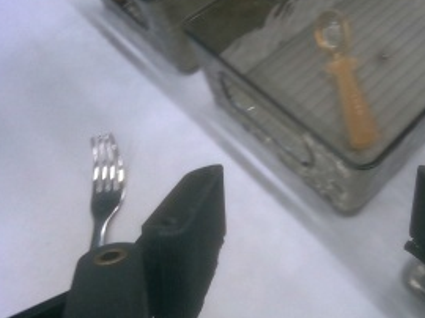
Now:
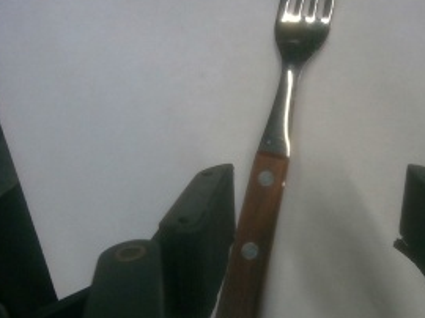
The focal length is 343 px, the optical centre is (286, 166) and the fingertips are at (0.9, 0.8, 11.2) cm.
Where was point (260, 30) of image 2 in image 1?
[82, 206]
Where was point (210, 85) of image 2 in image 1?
[53, 248]
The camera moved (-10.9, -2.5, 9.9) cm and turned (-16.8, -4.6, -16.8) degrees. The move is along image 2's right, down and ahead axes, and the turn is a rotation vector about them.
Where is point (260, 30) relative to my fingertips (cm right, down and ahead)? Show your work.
Match in image 1: (82, 206)
Lens distortion: small
With the camera's turn undone = (82, 206) rotated by (16.8, 4.6, 16.8) degrees = (123, 50)
Shift in x = 123 - 260 = -137 px
Pixels from centre = 123 - 286 = -163 px
Depth = (focal length * move right - pixels from centre * move ahead) / shift = (343 * (-10.9) - (-163) * 9.9) / (-137) = (-3738.7 - (-1613.7)) / (-137) = -2125 / (-137) = 15.5 cm
Right of the camera = (x - centre x) * depth / focal length = (260 - 286) * 15.5 / 343 = -1.2 cm
Down from the camera = (y - centre y) * depth / focal length = (30 - 166) * 15.5 / 343 = -6.1 cm
Offset = (right, down, depth) - fingertips = (-1.2, -6.1, 15.5) - (0.9, 0.8, 11.2) = (-2.1, -6.9, 4.3) cm
Would closing now pinch that exact spot? no
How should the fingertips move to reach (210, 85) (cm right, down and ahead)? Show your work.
Match in image 1: (53, 248)
Lens distortion: small
With the camera's turn undone = (53, 248) rotated by (16.8, 4.6, 16.8) degrees = (92, 83)
Shift in x = 92 - 210 = -118 px
Pixels from centre = 92 - 286 = -194 px
Depth = (focal length * move right - pixels from centre * move ahead) / shift = (343 * (-10.9) - (-194) * 9.9) / (-118) = (-3738.7 - (-1920.6)) / (-118) = -1818.1 / (-118) = 15.4 cm
Right of the camera = (x - centre x) * depth / focal length = (210 - 286) * 15.4 / 343 = -3.4 cm
Down from the camera = (y - centre y) * depth / focal length = (85 - 166) * 15.4 / 343 = -3.6 cm
Offset = (right, down, depth) - fingertips = (-3.4, -3.6, 15.4) - (0.9, 0.8, 11.2) = (-4.3, -4.4, 4.2) cm
Would closing now pinch that exact spot? no
